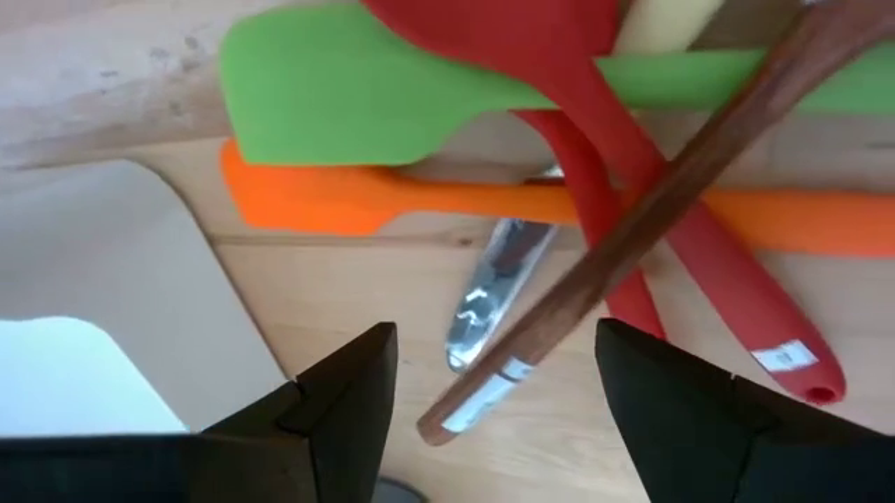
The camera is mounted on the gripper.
Getting the red spoon at pixel x=520, y=37 to the brown spoon at pixel x=841, y=27 means moving it which way on screen, right or left?
[A] left [B] right
Answer:
[B] right
Which horizontal direction does the red spoon at pixel x=520, y=37 take toward the green spatula at pixel x=343, y=98 in this image, right or left?
[A] left [B] right
Answer:
[A] left
If the gripper has to get away from the brown spoon at pixel x=841, y=27, which way should it move vertically in the image, down or up?
[A] down [B] up
Answer:
[A] down
